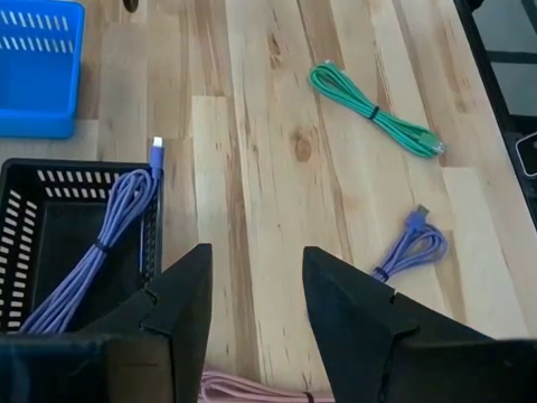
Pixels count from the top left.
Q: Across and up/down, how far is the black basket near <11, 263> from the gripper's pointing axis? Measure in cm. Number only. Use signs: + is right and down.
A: (-17.1, 7.5)
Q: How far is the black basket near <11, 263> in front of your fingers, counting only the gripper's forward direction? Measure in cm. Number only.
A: 13.5
